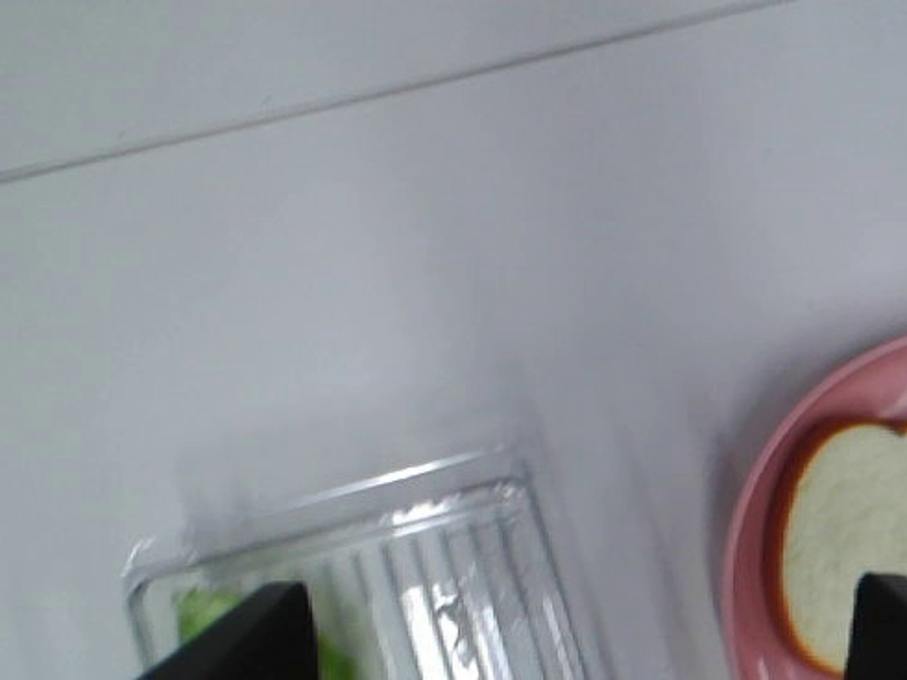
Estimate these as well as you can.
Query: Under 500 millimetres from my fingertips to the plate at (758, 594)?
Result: Yes
